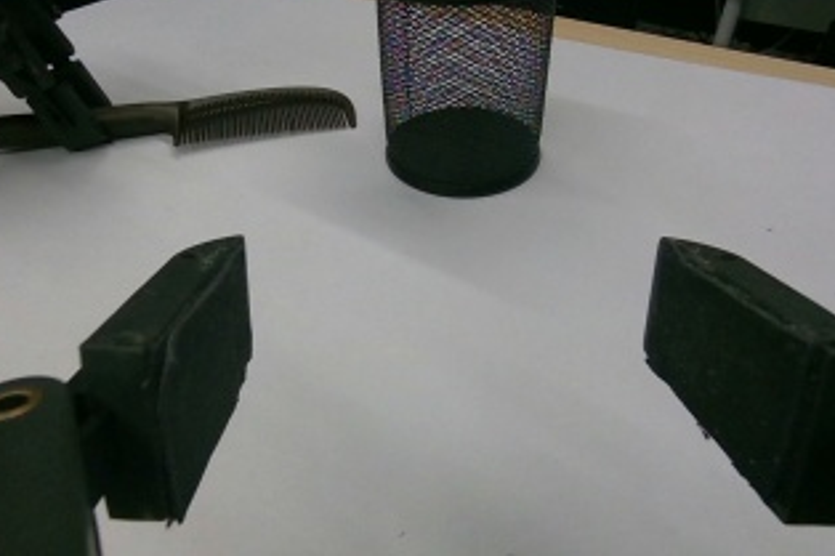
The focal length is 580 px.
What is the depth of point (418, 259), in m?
0.258
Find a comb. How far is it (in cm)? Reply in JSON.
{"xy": [293, 110], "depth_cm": 35.0}
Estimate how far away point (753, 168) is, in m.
0.298
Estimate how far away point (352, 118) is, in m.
0.352
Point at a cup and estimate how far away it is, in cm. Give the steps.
Location: (448, 59)
Opposite edges: (381, 67), (546, 67)
Apparent size = 546 - 381 = 165 px
Real size ≈ 7.5 cm
Depth = focal length * real size / apparent size = 580 * 7.5 / 165 = 26.4 cm
